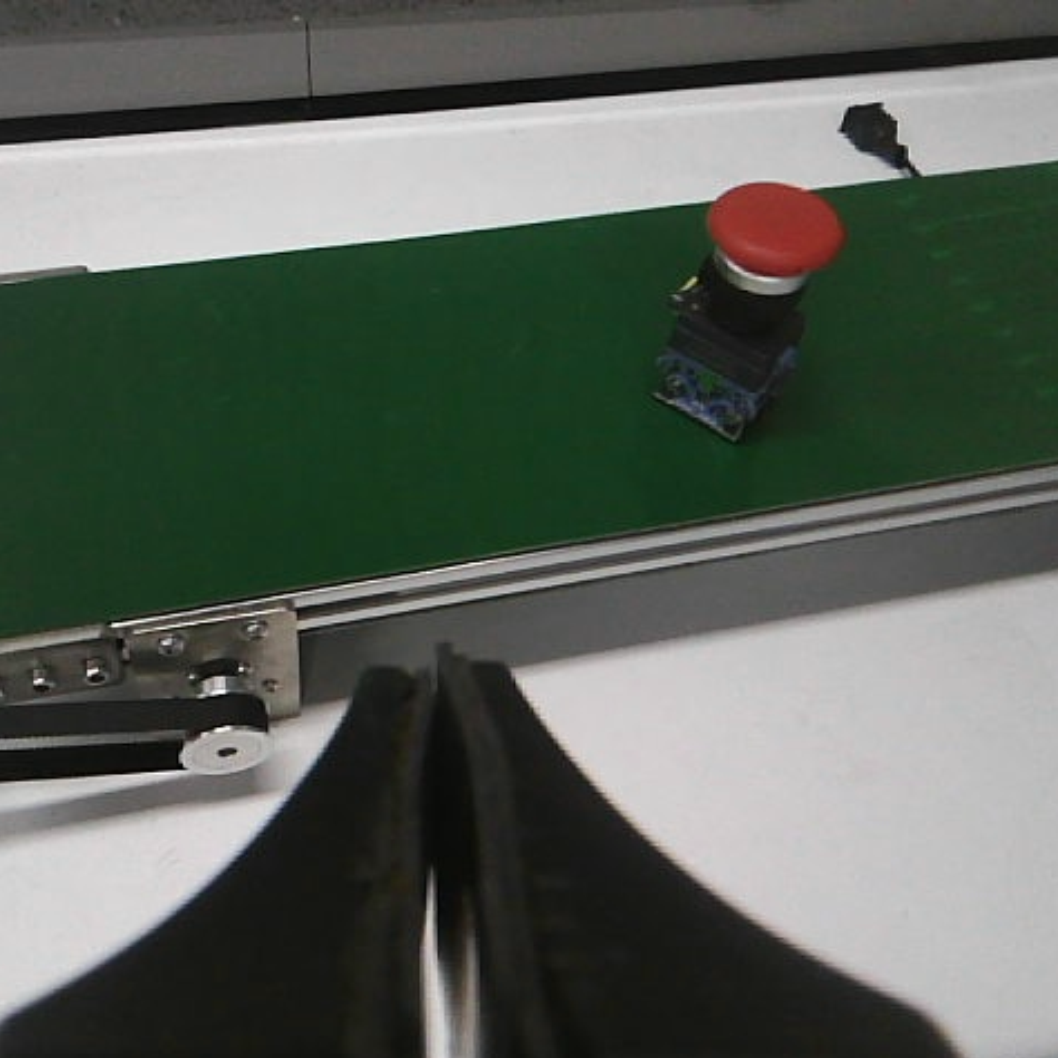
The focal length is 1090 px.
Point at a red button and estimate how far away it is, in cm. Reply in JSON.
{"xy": [775, 228], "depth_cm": 30.8}
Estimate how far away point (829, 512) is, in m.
0.350
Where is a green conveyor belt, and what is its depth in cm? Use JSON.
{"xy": [117, 445], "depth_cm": 35.3}
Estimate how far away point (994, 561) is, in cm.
42.0
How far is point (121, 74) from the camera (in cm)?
54.7
